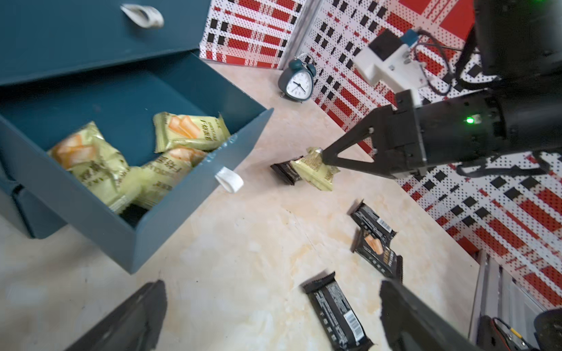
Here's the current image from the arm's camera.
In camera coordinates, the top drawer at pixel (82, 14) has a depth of 131 millimetres.
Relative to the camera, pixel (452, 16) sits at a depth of 506 millimetres.
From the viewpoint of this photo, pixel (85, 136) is 162 millimetres away.
